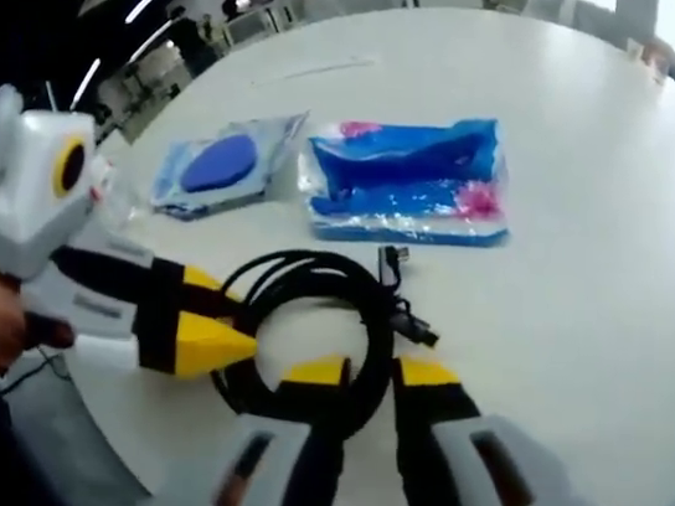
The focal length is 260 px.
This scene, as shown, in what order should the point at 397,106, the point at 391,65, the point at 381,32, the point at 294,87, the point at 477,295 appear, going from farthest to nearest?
1. the point at 381,32
2. the point at 294,87
3. the point at 391,65
4. the point at 397,106
5. the point at 477,295

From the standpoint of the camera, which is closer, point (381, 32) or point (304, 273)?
point (304, 273)

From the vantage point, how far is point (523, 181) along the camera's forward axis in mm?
149

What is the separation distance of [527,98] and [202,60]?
3817mm

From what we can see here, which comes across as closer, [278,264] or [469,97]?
[278,264]

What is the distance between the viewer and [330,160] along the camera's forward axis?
172 mm

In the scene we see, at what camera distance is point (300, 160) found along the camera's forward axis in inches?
6.76

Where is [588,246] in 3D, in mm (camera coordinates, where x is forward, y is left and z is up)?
(112, -165, 3)

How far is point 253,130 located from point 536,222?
0.287 m

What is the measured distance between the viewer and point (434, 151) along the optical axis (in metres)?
0.147

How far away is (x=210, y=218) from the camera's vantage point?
22.6cm

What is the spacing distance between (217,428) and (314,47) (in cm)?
63.5

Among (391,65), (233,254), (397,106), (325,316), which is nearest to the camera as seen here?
(325,316)

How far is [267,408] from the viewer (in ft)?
0.224

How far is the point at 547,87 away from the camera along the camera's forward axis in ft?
0.641

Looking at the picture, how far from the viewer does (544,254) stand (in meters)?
0.122

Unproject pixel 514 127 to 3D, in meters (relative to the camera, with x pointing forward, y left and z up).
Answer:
(0.177, -0.159, 0.116)

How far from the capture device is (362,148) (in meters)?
0.166

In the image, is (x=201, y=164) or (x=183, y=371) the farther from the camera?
(x=201, y=164)

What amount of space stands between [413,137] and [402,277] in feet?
0.377

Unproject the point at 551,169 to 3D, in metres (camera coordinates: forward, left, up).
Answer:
(0.146, -0.167, 0.066)

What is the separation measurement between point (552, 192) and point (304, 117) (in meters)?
0.227

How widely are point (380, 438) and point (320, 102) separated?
0.325 meters
